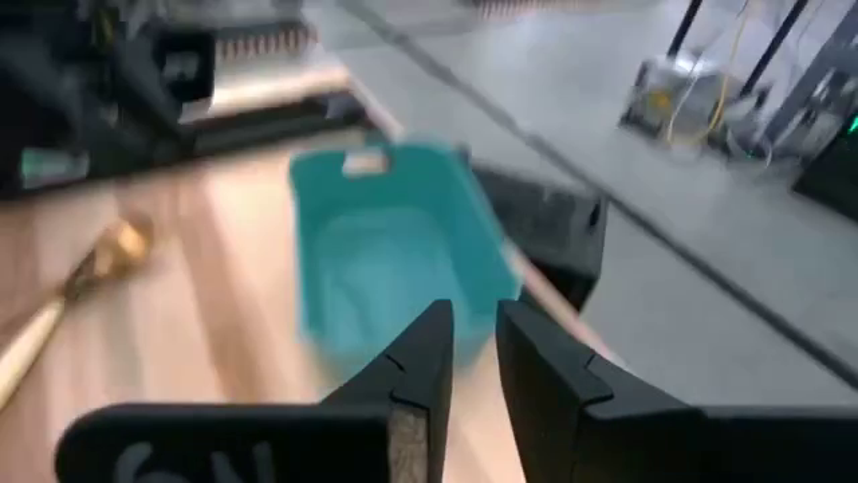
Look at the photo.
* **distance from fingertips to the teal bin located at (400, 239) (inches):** 12.4
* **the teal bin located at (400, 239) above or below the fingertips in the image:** above
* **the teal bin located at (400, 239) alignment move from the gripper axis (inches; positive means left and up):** (+1.8, -3.5)
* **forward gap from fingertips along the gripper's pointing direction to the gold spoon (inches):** 9.0
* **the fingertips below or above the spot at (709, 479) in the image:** above
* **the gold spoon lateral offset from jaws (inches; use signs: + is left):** +10.5
